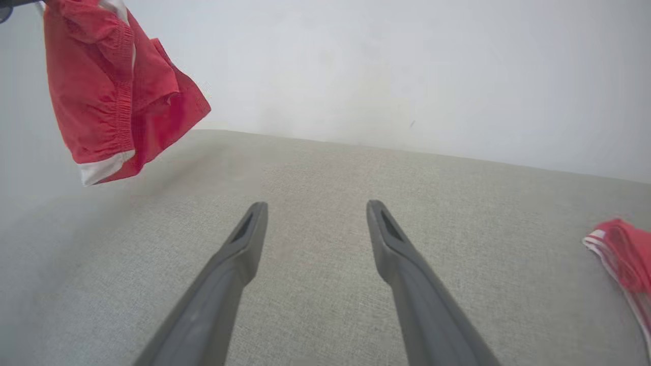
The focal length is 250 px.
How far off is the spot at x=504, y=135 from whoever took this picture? 0.496 meters.
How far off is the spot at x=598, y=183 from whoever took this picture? 0.332 meters.
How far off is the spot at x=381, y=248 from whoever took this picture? 0.090 meters.
